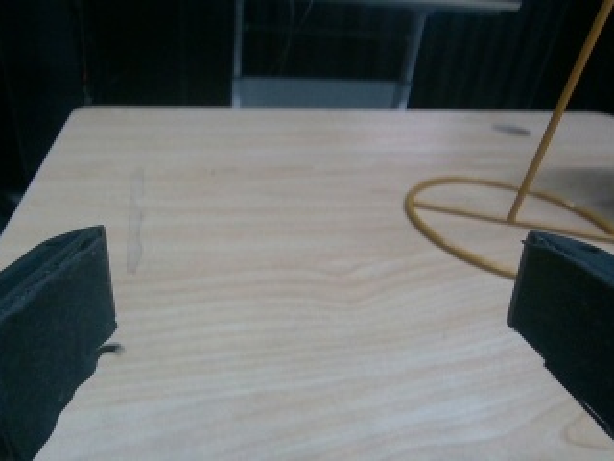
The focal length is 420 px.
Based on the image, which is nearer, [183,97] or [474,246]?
[474,246]

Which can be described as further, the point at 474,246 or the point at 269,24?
the point at 269,24

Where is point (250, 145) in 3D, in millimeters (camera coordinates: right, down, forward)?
(-59, -89, 431)

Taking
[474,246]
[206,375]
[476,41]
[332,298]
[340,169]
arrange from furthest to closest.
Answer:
1. [476,41]
2. [340,169]
3. [474,246]
4. [332,298]
5. [206,375]

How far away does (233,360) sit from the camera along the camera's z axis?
189mm

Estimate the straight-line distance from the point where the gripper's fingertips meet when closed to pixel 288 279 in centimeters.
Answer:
13.4

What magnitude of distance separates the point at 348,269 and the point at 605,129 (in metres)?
0.58

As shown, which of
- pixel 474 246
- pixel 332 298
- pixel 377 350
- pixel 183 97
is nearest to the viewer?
pixel 377 350

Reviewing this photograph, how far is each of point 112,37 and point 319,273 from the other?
1923mm

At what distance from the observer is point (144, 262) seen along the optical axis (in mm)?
244

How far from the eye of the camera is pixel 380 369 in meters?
0.20

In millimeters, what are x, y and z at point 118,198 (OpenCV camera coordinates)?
(-144, -24, 307)

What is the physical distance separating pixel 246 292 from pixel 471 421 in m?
0.12

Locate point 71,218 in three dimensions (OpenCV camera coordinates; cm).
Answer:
(-16.3, -0.9, 27.6)

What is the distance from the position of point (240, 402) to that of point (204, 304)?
64 millimetres

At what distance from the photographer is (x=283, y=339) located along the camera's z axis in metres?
0.20

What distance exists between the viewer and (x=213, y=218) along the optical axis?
29.6 cm

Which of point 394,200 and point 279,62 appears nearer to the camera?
point 394,200

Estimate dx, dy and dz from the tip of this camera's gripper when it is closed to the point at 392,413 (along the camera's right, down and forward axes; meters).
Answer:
(0.035, 0.069, 0.062)

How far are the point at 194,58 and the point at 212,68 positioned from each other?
8.3 centimetres

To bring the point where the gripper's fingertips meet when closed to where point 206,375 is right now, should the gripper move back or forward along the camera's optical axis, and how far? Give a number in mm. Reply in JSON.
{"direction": "forward", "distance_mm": 67}

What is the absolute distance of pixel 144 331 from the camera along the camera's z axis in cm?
19.8

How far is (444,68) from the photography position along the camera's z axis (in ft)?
7.59

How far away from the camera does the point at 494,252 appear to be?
29.8 cm

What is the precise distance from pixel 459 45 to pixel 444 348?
7.935 feet

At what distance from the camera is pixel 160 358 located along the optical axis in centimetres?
18.5

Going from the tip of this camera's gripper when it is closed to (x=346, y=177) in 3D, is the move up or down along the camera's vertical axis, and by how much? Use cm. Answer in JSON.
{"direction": "up", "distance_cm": 5.6}
